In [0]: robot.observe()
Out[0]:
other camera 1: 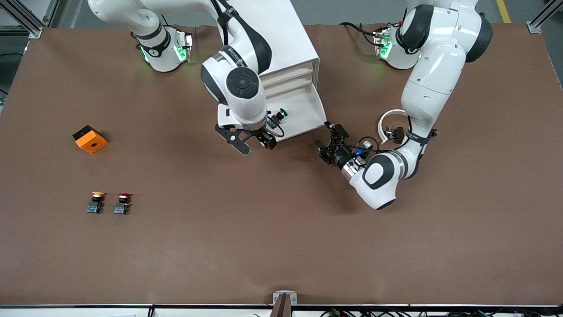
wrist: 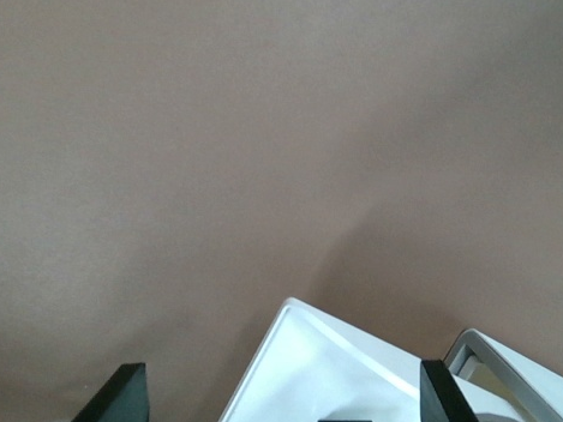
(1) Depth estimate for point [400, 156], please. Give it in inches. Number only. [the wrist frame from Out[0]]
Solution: 12.6
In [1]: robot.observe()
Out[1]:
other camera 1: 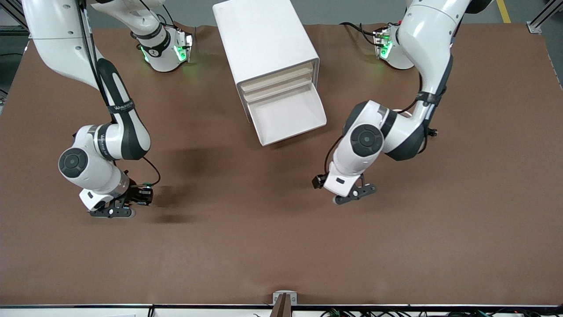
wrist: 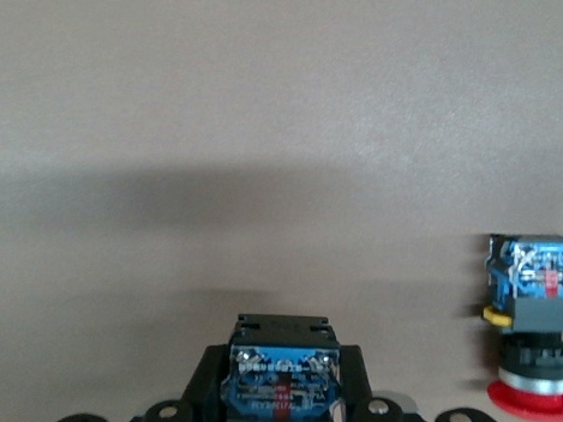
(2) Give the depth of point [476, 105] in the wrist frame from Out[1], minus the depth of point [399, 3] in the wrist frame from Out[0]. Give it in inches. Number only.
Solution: -3.8
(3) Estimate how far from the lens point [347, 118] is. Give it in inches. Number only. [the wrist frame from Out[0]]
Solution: 12.4
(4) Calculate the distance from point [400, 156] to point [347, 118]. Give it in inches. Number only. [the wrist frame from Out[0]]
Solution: 1.8
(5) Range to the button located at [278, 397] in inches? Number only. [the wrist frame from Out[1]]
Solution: 5.6
